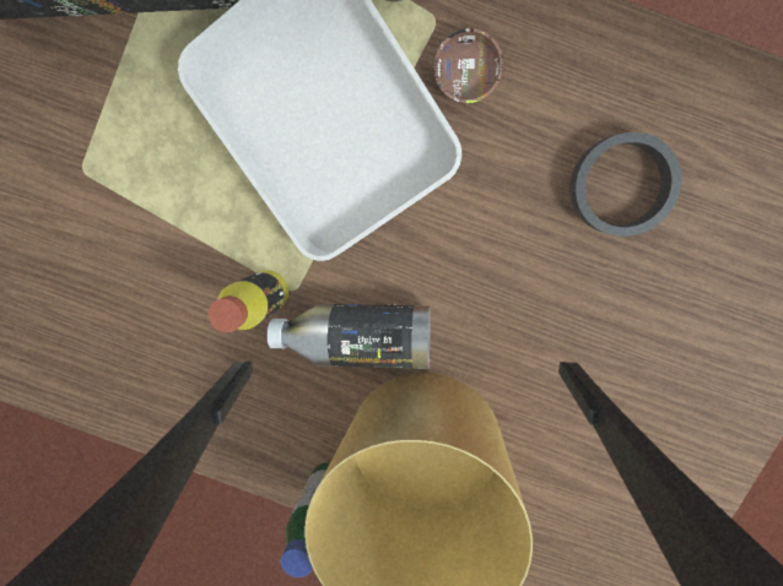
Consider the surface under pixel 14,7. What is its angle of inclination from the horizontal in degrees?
Approximately 90 deg.
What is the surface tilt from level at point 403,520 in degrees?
Approximately 87 deg.
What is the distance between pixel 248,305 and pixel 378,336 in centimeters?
Approximately 12 cm.
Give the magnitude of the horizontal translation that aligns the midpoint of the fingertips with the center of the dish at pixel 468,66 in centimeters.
Approximately 17 cm.
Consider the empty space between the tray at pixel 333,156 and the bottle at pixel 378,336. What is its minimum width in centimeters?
Approximately 5 cm.
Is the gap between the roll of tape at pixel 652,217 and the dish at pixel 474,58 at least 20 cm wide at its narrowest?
No.
